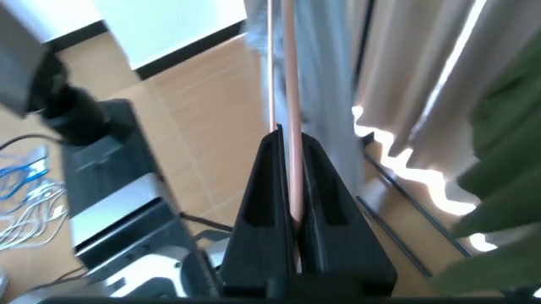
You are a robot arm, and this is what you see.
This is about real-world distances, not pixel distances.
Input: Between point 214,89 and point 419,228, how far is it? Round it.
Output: Around 1.31 metres
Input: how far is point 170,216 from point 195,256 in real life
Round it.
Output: Around 0.07 metres
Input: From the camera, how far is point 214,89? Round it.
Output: Around 1.68 metres
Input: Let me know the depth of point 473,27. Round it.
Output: Around 0.64 metres
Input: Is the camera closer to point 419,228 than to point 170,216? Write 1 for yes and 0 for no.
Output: 0
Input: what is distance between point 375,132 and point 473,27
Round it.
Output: Around 0.68 metres
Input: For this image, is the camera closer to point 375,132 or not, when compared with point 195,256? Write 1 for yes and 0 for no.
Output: 0
